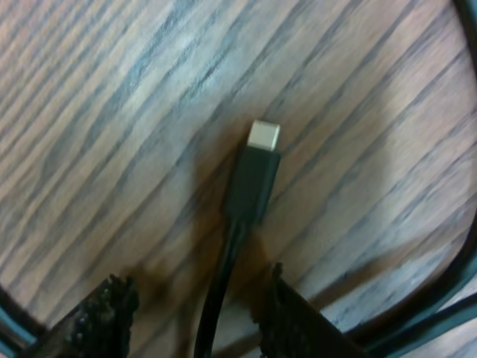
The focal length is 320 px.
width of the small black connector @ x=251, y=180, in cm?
1.1
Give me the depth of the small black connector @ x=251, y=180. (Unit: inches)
3.5
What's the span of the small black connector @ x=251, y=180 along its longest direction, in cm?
2.9
